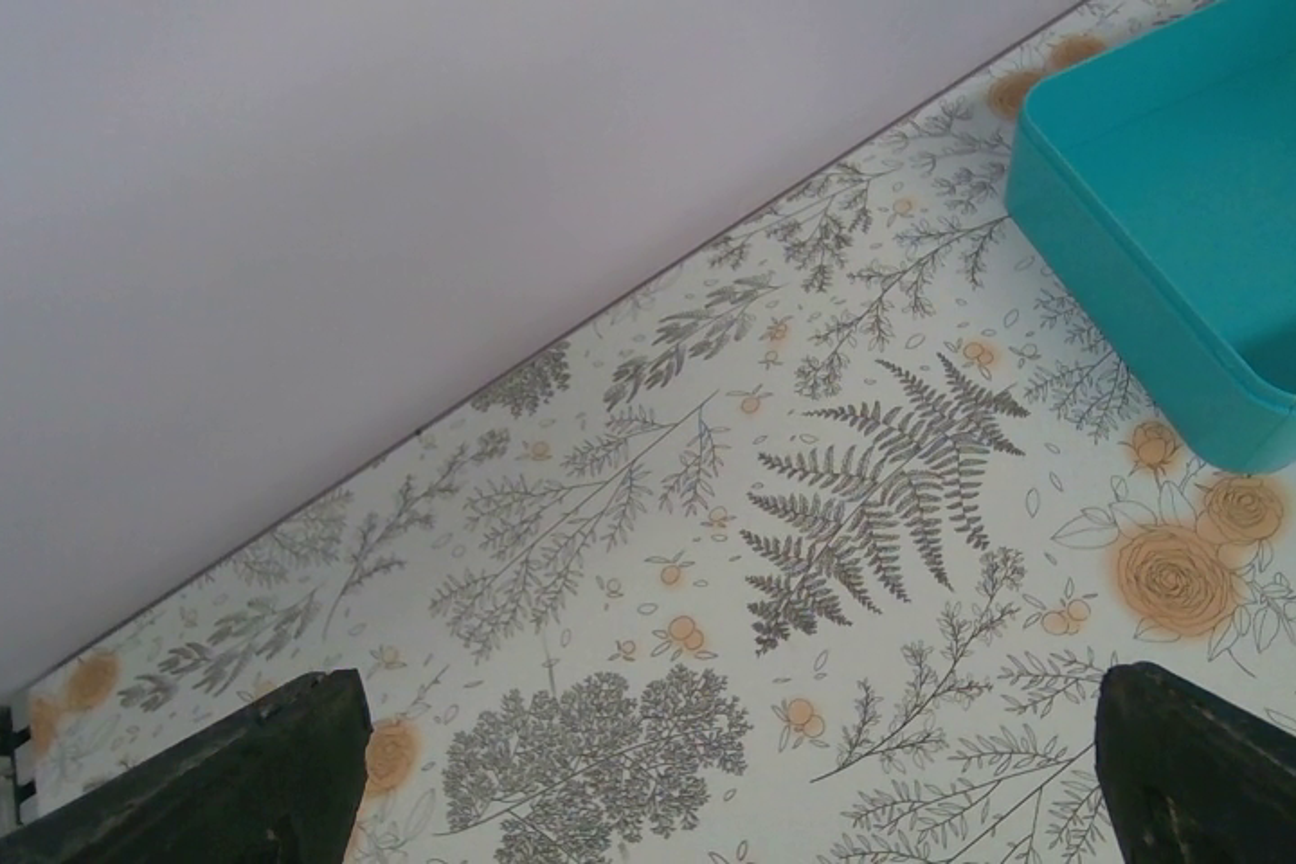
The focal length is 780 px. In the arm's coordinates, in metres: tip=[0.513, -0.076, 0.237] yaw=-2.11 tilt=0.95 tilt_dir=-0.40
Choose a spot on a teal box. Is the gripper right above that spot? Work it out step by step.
Teal box: at (1241, 180)
Spot straight below the gripper: (853, 804)
Error right in the picture ≈ 0.205 m
Error up in the picture ≈ 0.259 m
Picture right, in the arm's axes = (cos(yaw), sin(yaw)) = (cos(-2.11), sin(-2.11)) = (-0.513, -0.858)
Picture up, in the arm's axes = (-sin(yaw), cos(yaw)) = (0.858, -0.513)
Move = error right * picture right + error up * picture up = 0.205 * (-0.513, -0.858) + 0.259 * (0.858, -0.513) = (0.117, -0.309) m
New position = tip + move = (0.513, -0.076) + (0.117, -0.309) = (0.630, -0.385) m
Distance to move = sqrt(0.117^2 + (-0.309)^2) = 0.330 m
Lined up (within 0.02 m)? 0.330 >= 0.02, so no
